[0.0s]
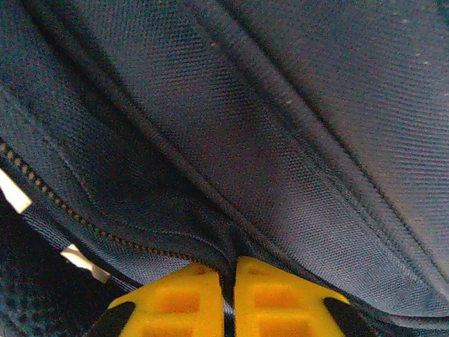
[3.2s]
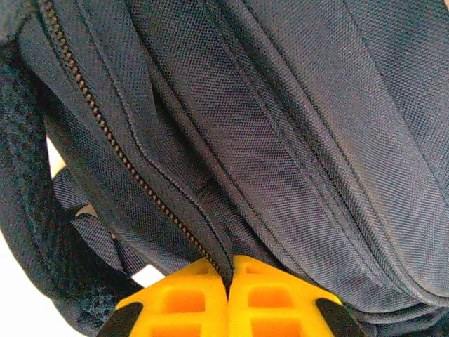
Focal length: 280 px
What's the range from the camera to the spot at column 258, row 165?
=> Approximately 8.2 cm
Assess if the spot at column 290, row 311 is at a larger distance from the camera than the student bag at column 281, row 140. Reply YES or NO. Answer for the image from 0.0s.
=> NO
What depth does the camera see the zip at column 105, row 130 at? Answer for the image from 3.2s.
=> Approximately 6.6 cm
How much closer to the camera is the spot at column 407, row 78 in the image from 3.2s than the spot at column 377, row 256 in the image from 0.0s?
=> 2.3 cm
